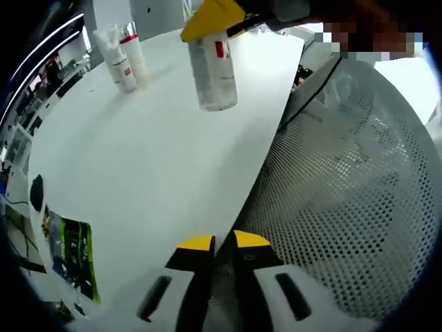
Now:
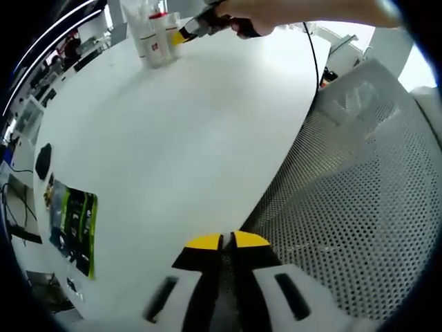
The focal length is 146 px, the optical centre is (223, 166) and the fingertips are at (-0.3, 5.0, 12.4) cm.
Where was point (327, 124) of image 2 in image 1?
[308, 121]
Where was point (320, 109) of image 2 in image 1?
[298, 108]
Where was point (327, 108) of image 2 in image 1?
[305, 106]
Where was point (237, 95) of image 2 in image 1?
[210, 106]
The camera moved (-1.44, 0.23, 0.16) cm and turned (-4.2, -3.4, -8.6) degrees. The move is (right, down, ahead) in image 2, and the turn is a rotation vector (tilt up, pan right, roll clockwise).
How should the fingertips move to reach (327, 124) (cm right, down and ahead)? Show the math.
Match in image 1: (308, 121)
Lens distortion: too large to triangulate
Depth by eye ≈ 17.9 cm
Right of the camera ≈ 16.2 cm
Down from the camera ≈ -6.5 cm
From the fingertips = (right, down, depth) - fingertips = (16.2, -6.5, 17.9) - (-0.3, 5.0, 12.4) = (16.5, -11.5, 5.5) cm
Between the fingers? no
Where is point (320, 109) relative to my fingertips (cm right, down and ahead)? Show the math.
Match in image 1: (298, 108)
Lens distortion: too large to triangulate
Depth by eye ≈ 20.4 cm
Right of the camera ≈ 17.4 cm
Down from the camera ≈ -10.1 cm
From the fingertips = (right, down, depth) - fingertips = (17.4, -10.1, 20.4) - (-0.3, 5.0, 12.4) = (17.7, -15.1, 8.0) cm
Between the fingers? no
